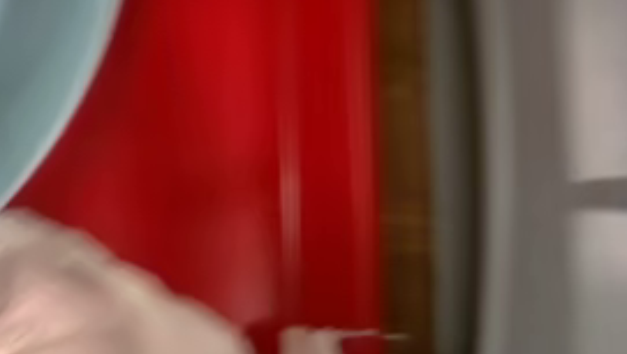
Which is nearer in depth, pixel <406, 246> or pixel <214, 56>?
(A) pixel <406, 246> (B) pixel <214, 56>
(B)
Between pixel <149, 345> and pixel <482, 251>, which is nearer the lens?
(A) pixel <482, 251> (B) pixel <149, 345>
(B)
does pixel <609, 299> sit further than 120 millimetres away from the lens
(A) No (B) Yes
(B)
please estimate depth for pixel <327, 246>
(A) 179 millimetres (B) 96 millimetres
(A)
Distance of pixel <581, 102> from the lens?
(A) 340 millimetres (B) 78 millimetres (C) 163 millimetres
(C)
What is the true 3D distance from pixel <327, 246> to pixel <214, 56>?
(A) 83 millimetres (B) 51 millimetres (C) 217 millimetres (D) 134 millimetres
(B)
